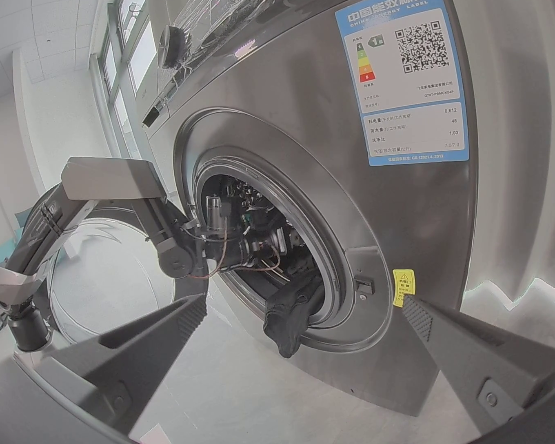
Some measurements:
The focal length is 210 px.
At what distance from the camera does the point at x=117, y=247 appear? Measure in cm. 38.1 cm
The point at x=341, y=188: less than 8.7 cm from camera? no
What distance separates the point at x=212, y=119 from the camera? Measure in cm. 24.1 cm
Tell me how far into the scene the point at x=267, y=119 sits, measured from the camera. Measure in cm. 17.9 cm
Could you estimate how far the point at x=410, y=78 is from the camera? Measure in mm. 89 mm
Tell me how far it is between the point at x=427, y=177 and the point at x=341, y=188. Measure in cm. 7.0 cm
